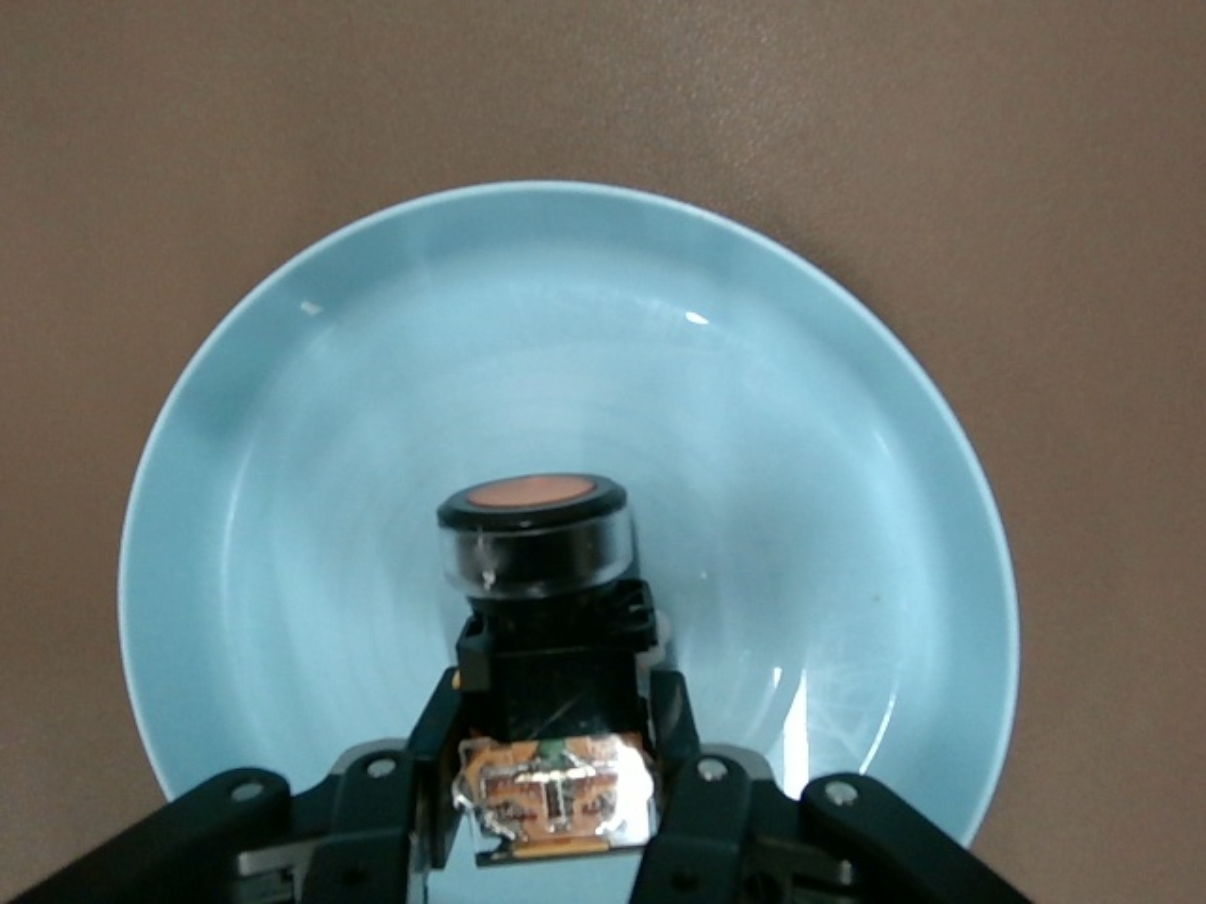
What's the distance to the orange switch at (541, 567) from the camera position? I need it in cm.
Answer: 12.6 cm
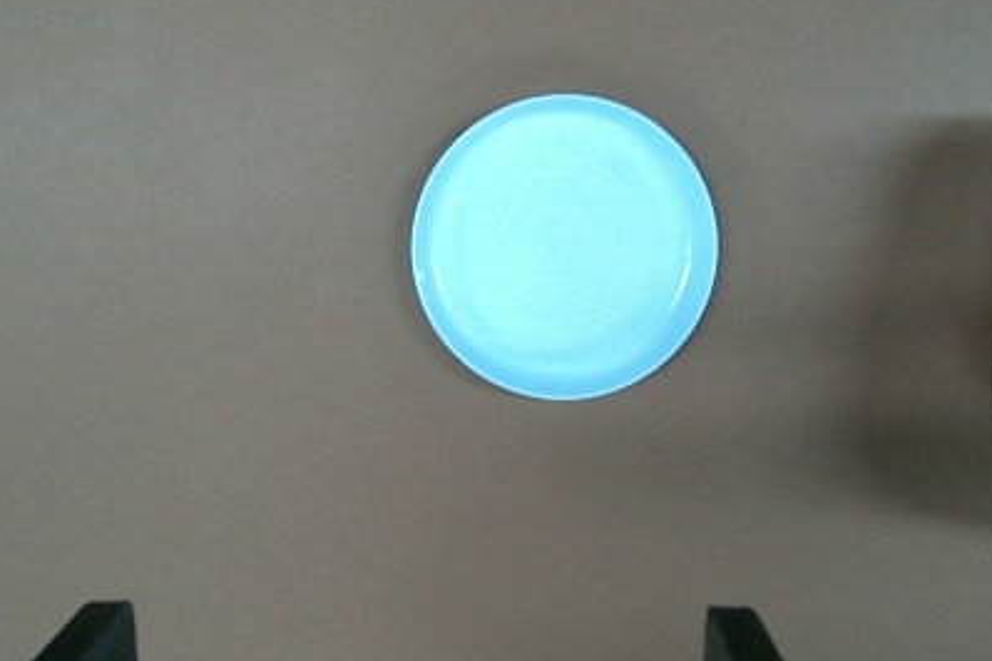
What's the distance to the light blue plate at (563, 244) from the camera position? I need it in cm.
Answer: 60.1 cm
